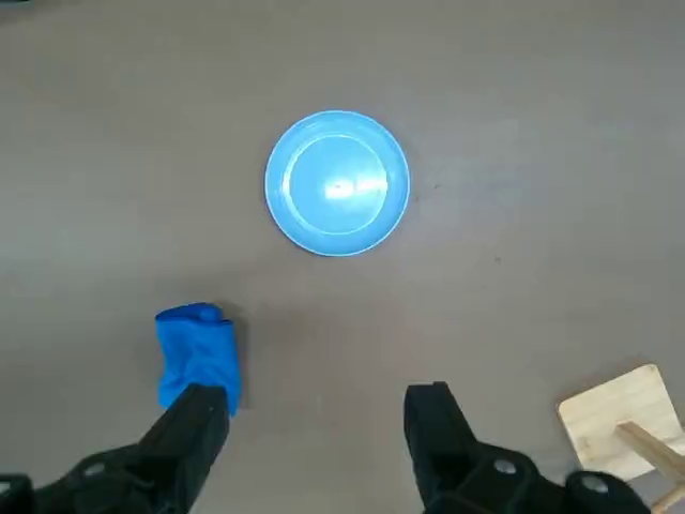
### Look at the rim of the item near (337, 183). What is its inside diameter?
18.4 centimeters.

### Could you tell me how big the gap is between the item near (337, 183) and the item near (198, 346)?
14.2 centimeters.

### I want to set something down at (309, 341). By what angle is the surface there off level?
0 degrees.

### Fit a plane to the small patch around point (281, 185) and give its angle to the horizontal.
25 degrees.

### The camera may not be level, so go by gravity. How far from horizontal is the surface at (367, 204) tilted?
1 degree.

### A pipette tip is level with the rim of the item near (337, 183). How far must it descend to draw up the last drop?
1.5 centimeters.

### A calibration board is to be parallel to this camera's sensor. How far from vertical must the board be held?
85 degrees.

